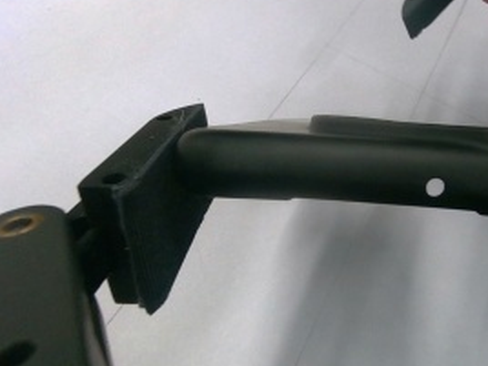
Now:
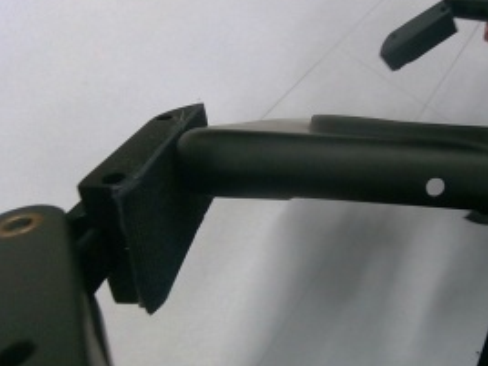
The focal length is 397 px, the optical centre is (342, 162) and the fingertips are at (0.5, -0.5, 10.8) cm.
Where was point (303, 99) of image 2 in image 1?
[302, 98]
